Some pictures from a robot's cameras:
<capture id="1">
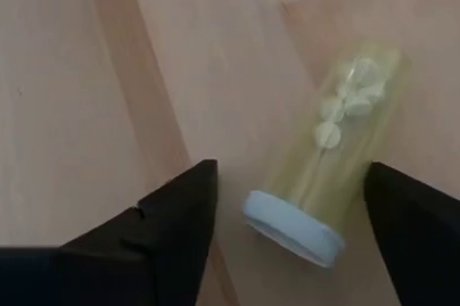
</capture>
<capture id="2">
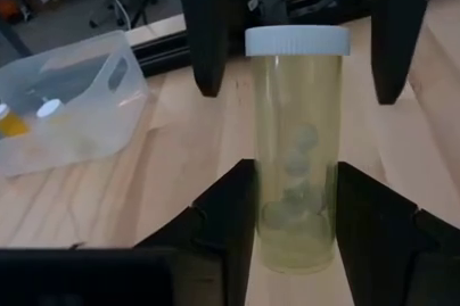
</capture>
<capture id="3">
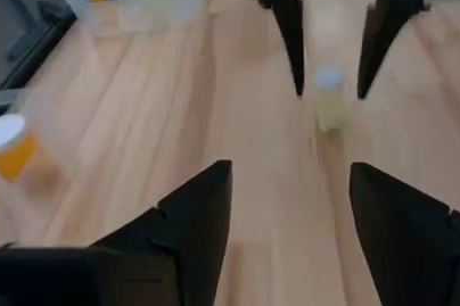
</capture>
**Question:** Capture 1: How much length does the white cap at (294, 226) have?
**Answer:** Roughly 2.8 cm.

